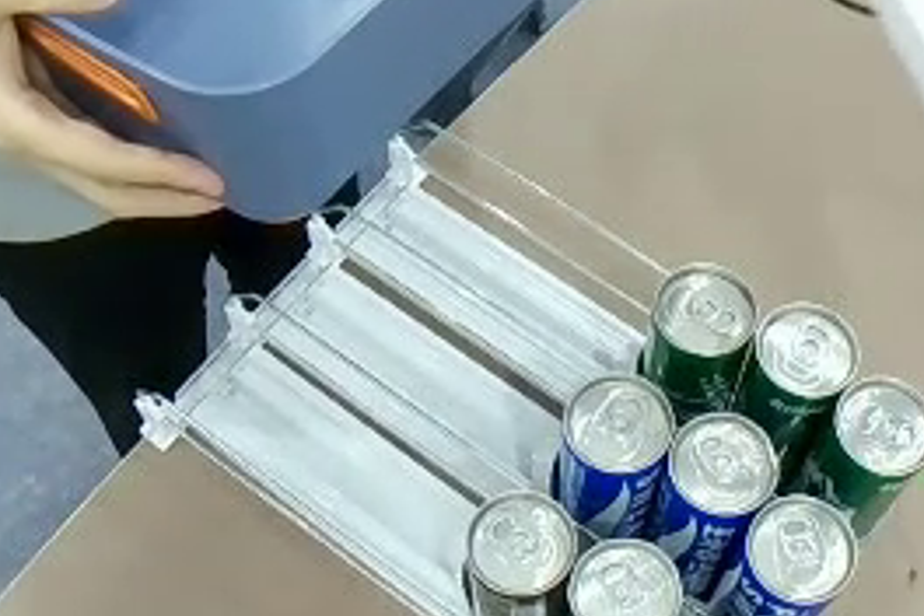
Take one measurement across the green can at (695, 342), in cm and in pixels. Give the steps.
Actual size ≈ 4.7 cm
Opposite edges: (651, 332), (746, 355)
Apparent size = √((746 − 651)² + (355 − 332)²) = 98 px
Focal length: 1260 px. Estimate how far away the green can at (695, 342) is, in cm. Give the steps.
Depth = focal length × actual size / apparent size = 1260 × 4.7 / 98 = 60.4 cm
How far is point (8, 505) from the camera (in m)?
1.607
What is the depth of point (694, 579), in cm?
64.5
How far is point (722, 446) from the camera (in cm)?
58.3
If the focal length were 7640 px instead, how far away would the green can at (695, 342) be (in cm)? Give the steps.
Depth = focal length × actual size / apparent size = 7640 × 4.7 / 98 = 366.4 cm
